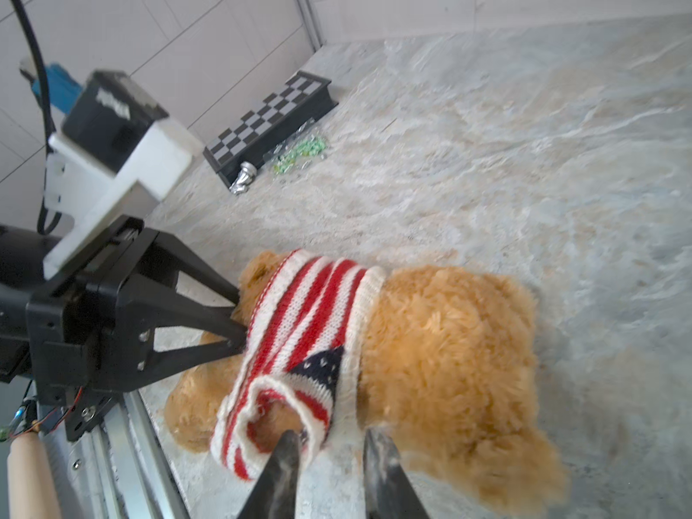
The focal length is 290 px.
- shallower of the point at 337,373 and the point at 623,40: The point at 337,373
- the point at 198,188 or the point at 583,227 nearer camera: The point at 583,227
- measured depth of the point at 581,121: 33.6cm
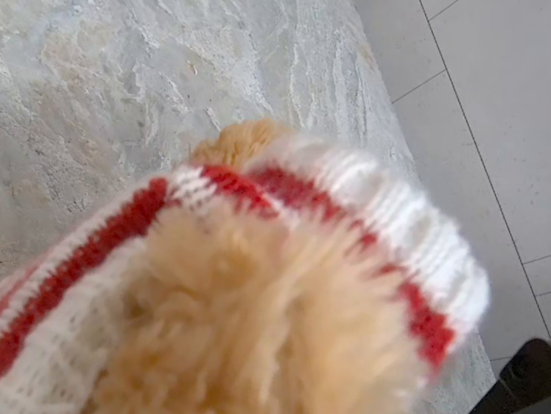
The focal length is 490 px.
- shallower of the point at 533,389 and the point at 524,6: The point at 533,389
- the point at 29,380 or the point at 452,190 nearer camera: The point at 29,380
- measured depth of the point at 488,111: 71.2cm
